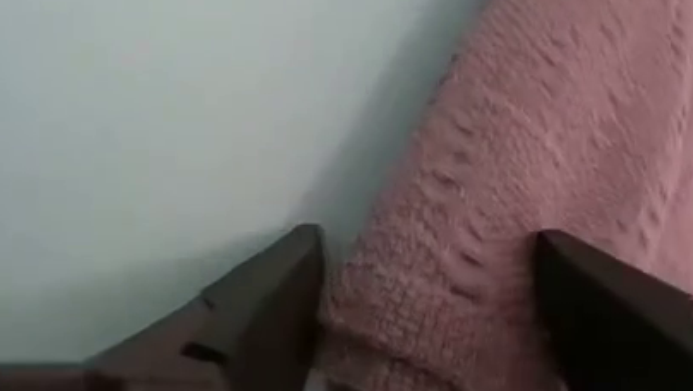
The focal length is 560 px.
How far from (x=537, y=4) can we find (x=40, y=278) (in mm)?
104

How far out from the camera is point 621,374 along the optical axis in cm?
7.6

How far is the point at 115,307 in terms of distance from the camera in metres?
0.097

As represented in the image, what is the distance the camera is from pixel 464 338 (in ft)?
0.307

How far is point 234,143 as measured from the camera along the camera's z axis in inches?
4.34

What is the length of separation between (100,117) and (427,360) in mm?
69

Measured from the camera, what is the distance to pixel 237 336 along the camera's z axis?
0.214 ft

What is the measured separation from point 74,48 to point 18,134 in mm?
17

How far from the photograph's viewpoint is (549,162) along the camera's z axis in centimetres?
10.6

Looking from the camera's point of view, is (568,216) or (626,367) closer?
(626,367)

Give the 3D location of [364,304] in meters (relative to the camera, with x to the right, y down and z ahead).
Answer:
(0.003, 0.018, 0.091)

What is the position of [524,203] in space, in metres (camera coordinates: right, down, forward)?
(0.033, 0.001, 0.102)

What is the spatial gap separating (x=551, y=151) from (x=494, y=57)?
2.2 cm

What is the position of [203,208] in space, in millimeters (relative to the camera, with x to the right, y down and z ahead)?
(-27, 2, 106)

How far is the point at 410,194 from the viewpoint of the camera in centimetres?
9.7

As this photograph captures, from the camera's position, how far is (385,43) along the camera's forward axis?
0.422 ft

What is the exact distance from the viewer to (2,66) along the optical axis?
0.089 meters

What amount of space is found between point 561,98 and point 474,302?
0.151ft

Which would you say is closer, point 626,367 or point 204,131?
point 626,367

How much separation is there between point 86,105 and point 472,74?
0.227 ft
